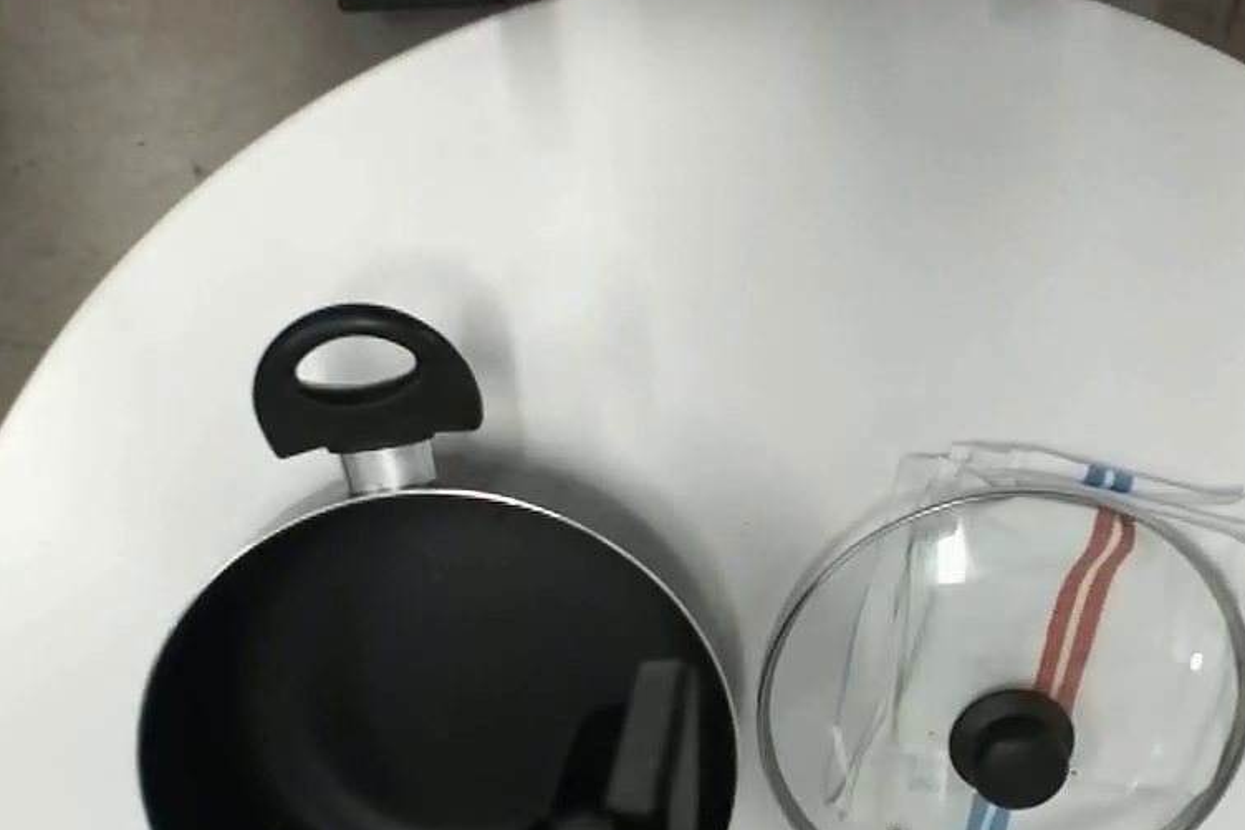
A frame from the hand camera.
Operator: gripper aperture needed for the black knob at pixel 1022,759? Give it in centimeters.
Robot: Just about 6.0 cm.
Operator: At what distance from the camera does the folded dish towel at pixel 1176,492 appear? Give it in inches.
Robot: The depth is 23.9 in.
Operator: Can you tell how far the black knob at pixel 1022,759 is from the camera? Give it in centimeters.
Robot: That's 58.1 cm.
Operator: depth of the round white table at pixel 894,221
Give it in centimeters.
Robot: Estimated at 55.7 cm.
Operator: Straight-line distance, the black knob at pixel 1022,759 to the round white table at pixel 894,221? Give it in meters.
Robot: Roughly 0.260 m in a straight line.
